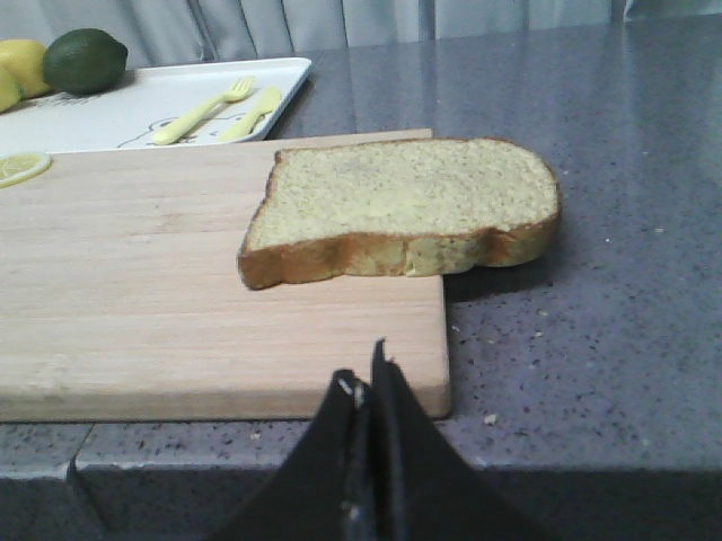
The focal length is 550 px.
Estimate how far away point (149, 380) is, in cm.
19.7
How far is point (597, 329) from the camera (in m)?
0.218
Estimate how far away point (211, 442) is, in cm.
18.9
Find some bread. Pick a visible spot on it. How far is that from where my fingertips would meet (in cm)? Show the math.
Where the fingertips would meet: at (371, 409), depth ~ 11.7 cm
Bread: at (401, 205), depth ~ 25.4 cm
Ahead = object depth - fingertip depth = 25.4 - 11.7 = 13.7 cm
Right of the fingertips ~ 1.7 cm
Down from the fingertips ~ -5.6 cm
Total distance = sqrt(ahead**2 + right**2 + down**2) = sqrt(13.7**2 + 1.7**2 + (-5.6)**2) = 14.9 cm
